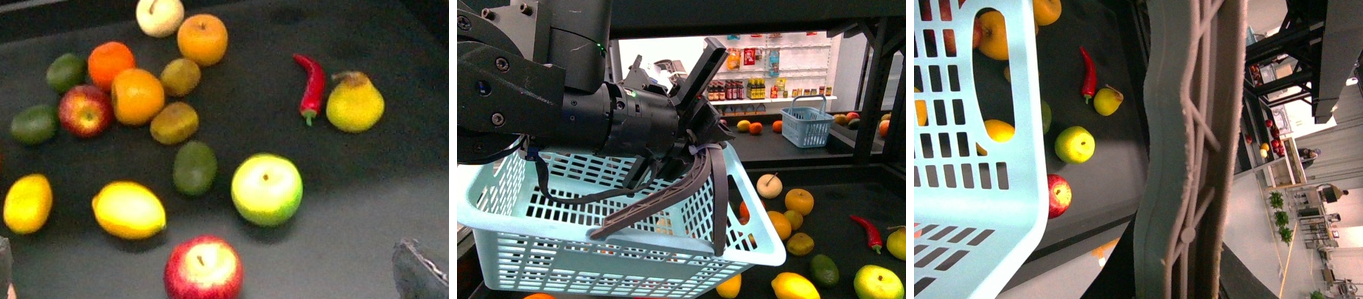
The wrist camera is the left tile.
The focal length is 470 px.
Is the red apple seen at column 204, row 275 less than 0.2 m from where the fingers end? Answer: no
